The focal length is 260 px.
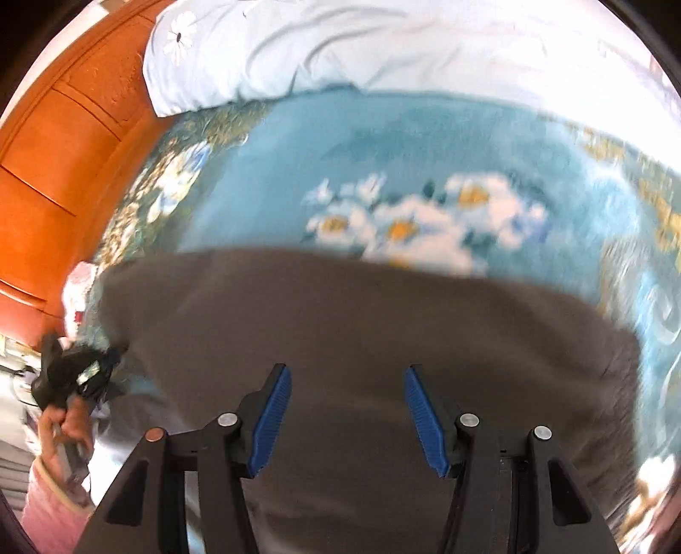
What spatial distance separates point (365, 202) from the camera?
0.24 metres

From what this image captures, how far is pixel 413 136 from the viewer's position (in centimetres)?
24.7

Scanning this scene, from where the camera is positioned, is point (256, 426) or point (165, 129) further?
point (165, 129)

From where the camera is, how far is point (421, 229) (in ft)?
0.69

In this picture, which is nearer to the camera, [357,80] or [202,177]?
[357,80]

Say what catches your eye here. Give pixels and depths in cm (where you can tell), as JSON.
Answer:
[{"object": "orange wooden headboard", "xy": [55, 161]}, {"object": "teal floral bedspread", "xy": [382, 144], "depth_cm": 25.7}]

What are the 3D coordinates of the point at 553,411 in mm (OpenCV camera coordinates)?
(137, 75, 115)

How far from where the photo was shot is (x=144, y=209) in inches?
16.96

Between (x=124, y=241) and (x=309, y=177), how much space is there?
0.48m

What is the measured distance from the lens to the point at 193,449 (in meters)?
0.06

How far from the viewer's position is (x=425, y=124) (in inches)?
9.76

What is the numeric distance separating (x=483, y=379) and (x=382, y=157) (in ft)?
0.77

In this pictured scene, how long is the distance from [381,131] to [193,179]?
34.3cm

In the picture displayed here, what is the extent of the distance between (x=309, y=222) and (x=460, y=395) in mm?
205

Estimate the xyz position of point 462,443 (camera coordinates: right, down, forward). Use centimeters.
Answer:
(3.7, 4.6, 6.6)

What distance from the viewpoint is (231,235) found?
0.29m

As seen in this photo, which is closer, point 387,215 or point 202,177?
point 387,215

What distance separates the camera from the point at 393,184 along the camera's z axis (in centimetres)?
23.5
